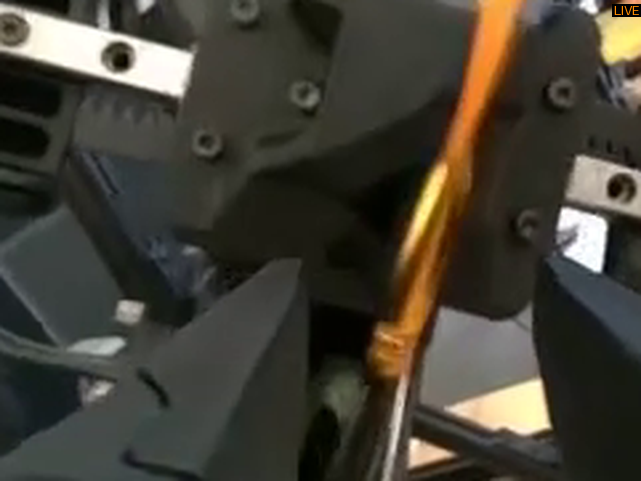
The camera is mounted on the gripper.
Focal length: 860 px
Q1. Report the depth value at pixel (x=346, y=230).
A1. 15.3 cm

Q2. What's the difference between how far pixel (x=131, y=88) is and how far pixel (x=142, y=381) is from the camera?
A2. 8.6 cm

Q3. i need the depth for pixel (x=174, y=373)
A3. 7.6 cm

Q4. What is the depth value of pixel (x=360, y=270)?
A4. 15.9 cm

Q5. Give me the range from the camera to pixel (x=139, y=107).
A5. 16.5 cm

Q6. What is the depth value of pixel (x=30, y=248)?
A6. 259.6 cm

